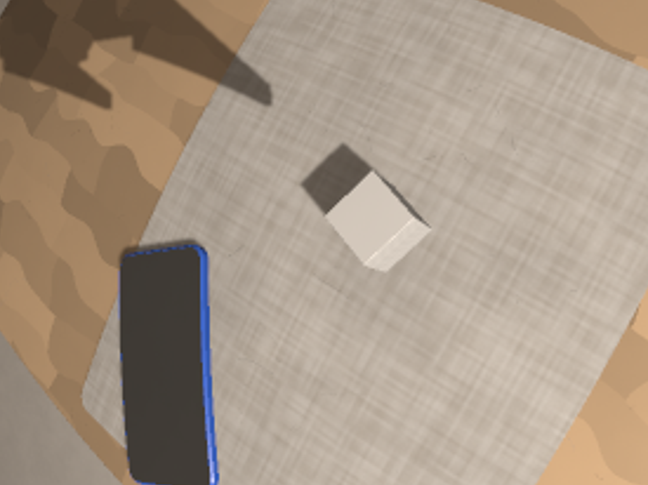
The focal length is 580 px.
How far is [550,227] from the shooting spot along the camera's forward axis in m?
0.278

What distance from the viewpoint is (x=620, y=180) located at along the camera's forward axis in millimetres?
266

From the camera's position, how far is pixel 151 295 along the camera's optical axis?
369mm

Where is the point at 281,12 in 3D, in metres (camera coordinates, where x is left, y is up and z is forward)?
(0.033, 0.153, 0.371)

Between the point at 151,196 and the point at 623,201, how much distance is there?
299 millimetres

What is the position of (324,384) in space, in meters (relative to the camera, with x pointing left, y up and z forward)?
(0.001, -0.079, 0.318)

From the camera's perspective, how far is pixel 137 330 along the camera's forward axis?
1.217 feet

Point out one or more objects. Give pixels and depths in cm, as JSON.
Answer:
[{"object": "phone", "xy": [168, 368], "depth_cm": 35.6}, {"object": "cube", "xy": [378, 222], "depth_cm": 28.2}]

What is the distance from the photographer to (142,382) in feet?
1.195

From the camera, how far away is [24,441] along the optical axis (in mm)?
1440

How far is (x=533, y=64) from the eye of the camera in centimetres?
29.4

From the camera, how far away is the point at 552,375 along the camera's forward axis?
26.6 centimetres
